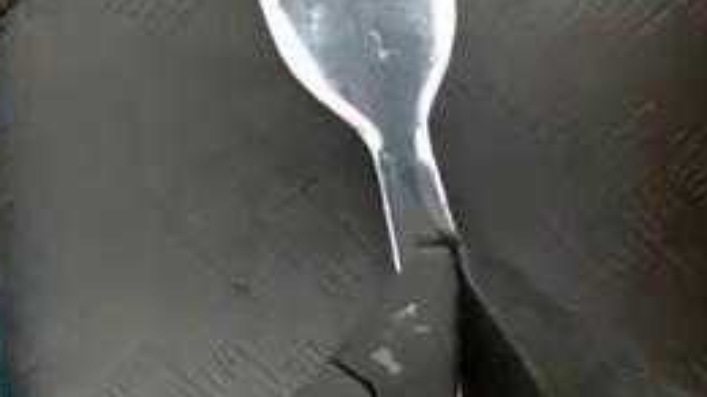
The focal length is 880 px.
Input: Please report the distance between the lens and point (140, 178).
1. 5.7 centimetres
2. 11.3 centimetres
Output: 2
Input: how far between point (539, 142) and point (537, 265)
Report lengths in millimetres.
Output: 17 millimetres
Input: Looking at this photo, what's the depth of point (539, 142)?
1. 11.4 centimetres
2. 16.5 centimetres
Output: 1
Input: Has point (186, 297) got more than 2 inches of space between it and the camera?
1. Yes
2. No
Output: 1
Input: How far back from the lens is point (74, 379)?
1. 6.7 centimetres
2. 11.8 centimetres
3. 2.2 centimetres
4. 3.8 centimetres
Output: 2
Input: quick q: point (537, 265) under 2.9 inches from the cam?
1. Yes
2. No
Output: 2
